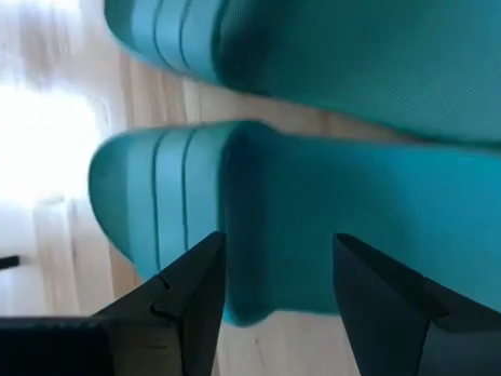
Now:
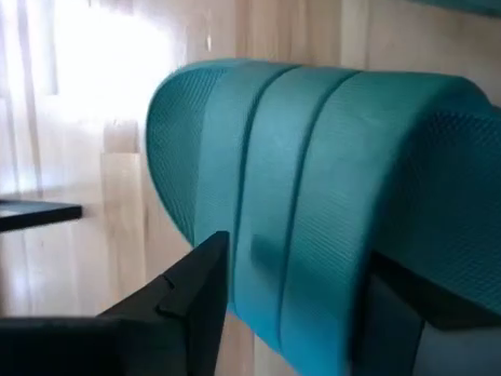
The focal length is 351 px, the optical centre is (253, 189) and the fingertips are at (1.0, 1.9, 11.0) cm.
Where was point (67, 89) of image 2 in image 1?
[2, 162]
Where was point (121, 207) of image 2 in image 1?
[53, 250]
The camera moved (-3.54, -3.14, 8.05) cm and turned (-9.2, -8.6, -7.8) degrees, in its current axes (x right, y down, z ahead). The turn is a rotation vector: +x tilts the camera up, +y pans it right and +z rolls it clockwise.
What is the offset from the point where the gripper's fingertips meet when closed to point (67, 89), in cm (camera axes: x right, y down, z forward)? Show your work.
Same point in image 1: (2, 162)
Lens distortion: small, but there's too little parallax to triangulate reliably
Estimated depth ≈ 25.4 cm
Right of the camera ≈ -13.6 cm
Down from the camera ≈ -7.3 cm
From the fingertips = (right, down, depth) - fingertips = (-13.6, -7.3, 25.4) - (1.0, 1.9, 11.0) = (-14.6, -9.2, 14.4) cm
Would closing now pinch that exact spot? no
